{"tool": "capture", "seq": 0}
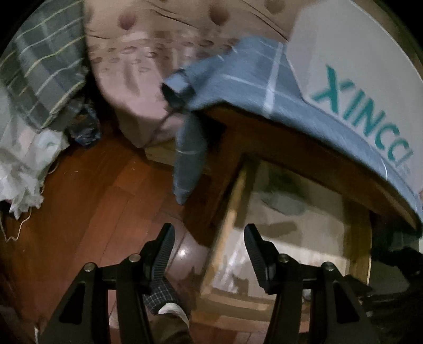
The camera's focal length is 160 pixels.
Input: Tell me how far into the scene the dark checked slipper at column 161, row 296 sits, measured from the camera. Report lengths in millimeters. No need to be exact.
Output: 344 mm from the camera.
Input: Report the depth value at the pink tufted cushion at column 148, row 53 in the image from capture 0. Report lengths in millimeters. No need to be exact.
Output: I'd say 345 mm.
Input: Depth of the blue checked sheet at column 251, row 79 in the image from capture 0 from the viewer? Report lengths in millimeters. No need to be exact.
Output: The blue checked sheet at column 251, row 79 in the image from capture 0 sits about 112 mm away.
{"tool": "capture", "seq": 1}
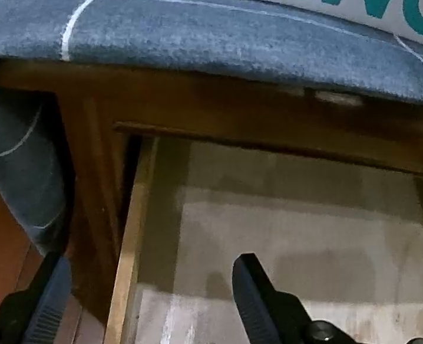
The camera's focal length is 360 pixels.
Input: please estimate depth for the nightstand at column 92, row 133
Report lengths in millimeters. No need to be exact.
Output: Estimated at 201 mm.
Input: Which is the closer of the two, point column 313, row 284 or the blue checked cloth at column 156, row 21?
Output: It looks like the blue checked cloth at column 156, row 21 is nearer.
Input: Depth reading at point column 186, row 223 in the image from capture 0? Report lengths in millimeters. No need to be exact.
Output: Looks like 534 mm.
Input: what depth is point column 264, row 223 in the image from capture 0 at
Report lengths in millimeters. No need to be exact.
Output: About 291 mm.
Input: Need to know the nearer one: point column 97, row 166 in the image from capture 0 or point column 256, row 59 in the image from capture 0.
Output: The closer one is point column 256, row 59 in the image from capture 0.
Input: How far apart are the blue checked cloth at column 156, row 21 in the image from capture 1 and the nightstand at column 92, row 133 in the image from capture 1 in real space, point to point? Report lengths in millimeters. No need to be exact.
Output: Estimated: 111 mm.
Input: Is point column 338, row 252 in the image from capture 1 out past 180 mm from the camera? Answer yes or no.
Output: Yes.
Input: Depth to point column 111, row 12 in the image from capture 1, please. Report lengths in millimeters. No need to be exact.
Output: It's roughly 107 mm from the lens.
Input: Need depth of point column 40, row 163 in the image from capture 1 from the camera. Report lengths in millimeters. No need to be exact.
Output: Estimated at 214 mm.
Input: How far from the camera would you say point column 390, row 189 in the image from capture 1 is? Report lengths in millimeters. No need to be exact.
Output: Somewhere near 385 mm.
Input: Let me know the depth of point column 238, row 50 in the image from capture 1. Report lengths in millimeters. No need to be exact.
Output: About 103 mm.
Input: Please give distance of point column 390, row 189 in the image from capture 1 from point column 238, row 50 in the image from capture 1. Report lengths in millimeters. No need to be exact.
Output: That's roughly 351 mm.
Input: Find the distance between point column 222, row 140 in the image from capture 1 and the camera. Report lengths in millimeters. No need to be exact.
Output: Roughly 207 mm from the viewpoint.
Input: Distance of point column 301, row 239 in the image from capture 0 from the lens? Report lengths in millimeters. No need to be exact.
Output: Somewhere near 281 mm.
